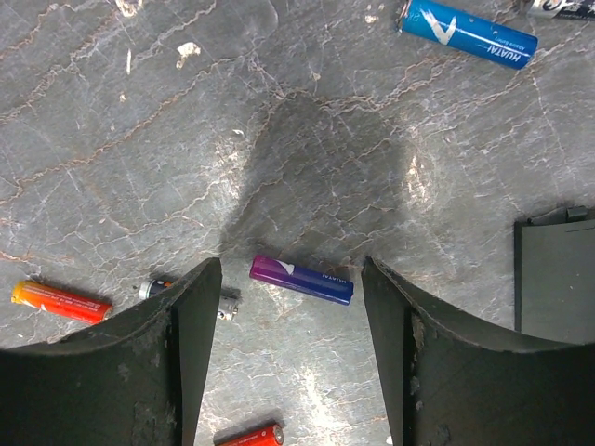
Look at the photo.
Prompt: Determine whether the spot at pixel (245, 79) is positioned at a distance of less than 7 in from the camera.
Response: yep

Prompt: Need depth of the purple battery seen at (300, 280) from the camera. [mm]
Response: Depth: 147 mm.

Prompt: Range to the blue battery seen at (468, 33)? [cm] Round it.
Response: The depth is 11 cm.

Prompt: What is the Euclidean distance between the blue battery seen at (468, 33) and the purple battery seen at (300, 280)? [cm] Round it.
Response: Roughly 10 cm.

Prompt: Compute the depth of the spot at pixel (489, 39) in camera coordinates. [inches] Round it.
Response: That's 4 in.

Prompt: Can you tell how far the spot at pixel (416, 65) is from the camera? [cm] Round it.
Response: Approximately 12 cm.

